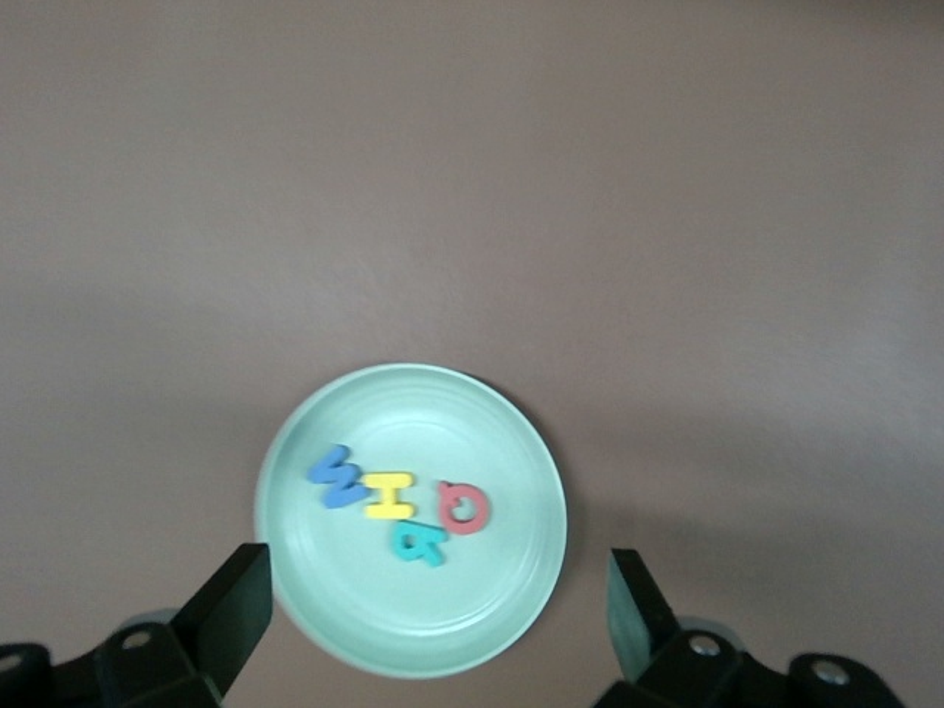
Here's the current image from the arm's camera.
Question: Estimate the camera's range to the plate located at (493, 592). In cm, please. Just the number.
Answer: 37.3

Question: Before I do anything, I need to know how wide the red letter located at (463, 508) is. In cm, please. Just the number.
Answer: 3.3

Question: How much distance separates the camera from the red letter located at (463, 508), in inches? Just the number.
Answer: 14.9

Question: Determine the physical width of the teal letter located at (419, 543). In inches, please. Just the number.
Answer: 1.3

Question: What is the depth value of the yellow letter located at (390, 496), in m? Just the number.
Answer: 0.378

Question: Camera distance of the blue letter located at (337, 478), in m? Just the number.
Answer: 0.382

